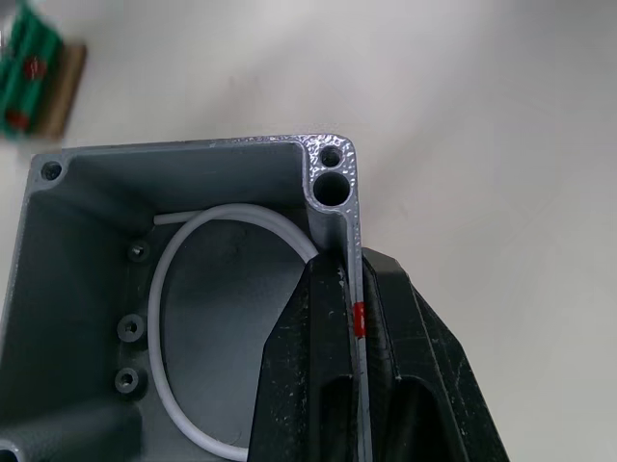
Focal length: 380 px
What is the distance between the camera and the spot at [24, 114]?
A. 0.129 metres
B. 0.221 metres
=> A.
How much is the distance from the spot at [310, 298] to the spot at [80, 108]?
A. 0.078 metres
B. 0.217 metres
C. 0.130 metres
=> C.
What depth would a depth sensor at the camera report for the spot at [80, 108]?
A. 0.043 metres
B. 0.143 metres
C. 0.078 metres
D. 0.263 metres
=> B.
